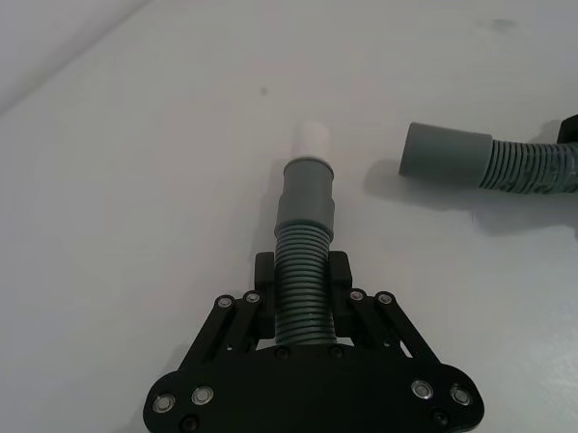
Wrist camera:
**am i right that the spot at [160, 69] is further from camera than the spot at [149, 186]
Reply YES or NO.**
YES

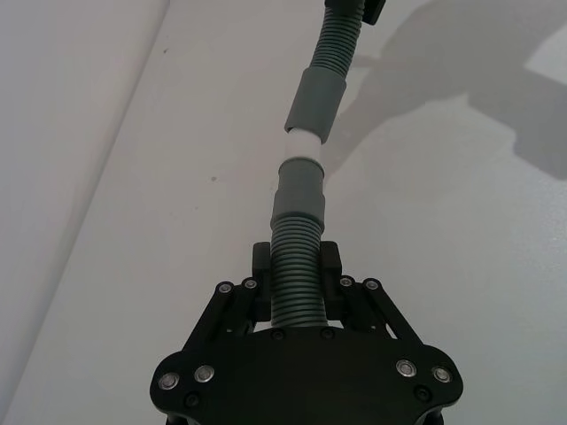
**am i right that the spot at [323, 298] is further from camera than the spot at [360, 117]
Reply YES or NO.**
NO

